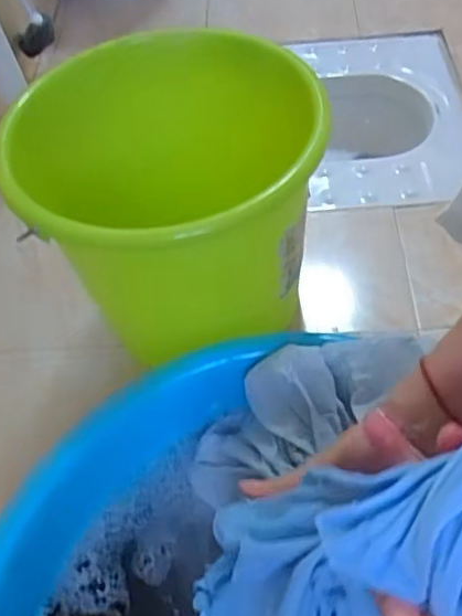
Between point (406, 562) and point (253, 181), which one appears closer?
point (406, 562)

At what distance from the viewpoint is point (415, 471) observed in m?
0.291

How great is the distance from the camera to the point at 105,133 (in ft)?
2.214

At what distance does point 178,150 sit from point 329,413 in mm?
362

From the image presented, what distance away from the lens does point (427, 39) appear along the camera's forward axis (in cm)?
112.4

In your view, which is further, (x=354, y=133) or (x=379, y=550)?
(x=354, y=133)

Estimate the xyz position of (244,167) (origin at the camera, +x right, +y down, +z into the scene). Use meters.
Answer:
(0.017, -0.177, 0.784)

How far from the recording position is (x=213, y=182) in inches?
30.82

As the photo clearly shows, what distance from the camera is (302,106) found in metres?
0.743

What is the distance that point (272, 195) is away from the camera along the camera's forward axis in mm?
528

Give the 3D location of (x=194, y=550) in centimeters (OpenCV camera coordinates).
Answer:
(-3.0, 20.4, 58.6)

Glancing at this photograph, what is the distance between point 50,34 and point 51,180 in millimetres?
526

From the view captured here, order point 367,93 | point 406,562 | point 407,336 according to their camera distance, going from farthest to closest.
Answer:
1. point 367,93
2. point 407,336
3. point 406,562

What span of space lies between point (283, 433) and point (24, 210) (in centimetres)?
29.0

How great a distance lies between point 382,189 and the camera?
0.932m

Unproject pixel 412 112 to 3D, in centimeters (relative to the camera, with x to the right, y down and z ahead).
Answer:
(33.1, -35.5, 110.2)

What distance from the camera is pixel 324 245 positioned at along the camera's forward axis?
2.955 feet

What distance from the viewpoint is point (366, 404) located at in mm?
525

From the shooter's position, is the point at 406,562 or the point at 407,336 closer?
the point at 406,562

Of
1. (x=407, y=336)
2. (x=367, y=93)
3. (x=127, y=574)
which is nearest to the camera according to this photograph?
(x=407, y=336)

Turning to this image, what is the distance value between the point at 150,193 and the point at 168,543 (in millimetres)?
381

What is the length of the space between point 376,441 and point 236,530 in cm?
10.6

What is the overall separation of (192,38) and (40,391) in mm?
448
